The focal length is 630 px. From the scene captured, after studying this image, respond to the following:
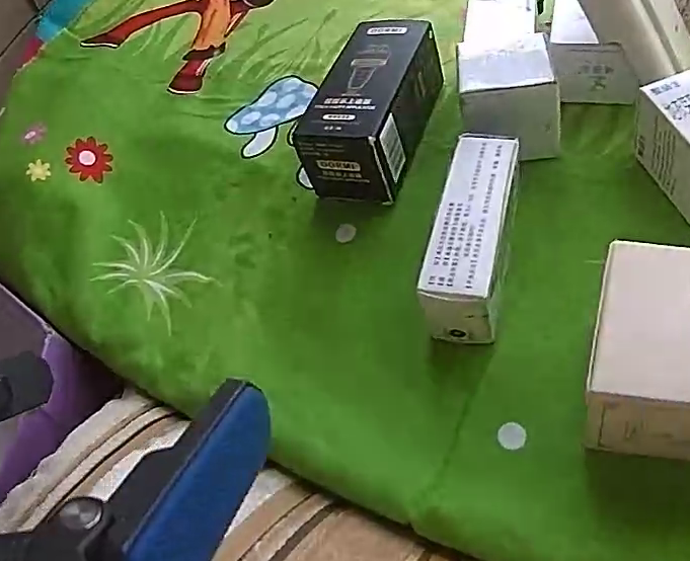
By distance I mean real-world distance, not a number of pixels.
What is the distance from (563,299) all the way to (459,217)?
51 millimetres

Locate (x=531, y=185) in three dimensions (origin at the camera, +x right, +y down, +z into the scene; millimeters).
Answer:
(79, -40, 253)

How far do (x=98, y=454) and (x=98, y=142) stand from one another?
199 millimetres

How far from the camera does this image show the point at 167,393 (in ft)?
0.822

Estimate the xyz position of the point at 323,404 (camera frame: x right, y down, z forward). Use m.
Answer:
(-0.009, 0.045, 0.227)

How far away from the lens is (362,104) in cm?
24.8

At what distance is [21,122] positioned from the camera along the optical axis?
14.18 inches

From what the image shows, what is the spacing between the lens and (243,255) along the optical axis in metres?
0.279

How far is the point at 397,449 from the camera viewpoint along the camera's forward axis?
0.209 m

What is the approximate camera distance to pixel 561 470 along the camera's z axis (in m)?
0.187

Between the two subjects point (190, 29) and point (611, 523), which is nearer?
point (611, 523)

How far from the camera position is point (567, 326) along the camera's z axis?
0.215 metres

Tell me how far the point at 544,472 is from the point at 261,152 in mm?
204

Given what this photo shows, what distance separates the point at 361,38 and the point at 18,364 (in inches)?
8.09

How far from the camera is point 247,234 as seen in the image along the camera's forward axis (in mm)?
285

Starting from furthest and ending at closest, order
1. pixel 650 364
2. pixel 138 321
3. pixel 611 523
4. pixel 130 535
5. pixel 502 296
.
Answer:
1. pixel 138 321
2. pixel 502 296
3. pixel 611 523
4. pixel 650 364
5. pixel 130 535

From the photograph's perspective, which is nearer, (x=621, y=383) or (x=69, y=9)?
(x=621, y=383)

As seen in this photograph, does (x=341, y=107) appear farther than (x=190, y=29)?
No

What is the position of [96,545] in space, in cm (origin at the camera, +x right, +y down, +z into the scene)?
(-3.7, 3.7, 7.8)

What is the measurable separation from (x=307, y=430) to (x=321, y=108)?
0.129 meters

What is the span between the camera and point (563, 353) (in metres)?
0.210

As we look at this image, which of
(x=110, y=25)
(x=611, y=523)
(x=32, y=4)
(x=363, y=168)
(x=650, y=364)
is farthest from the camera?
(x=32, y=4)

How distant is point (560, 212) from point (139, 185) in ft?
0.726
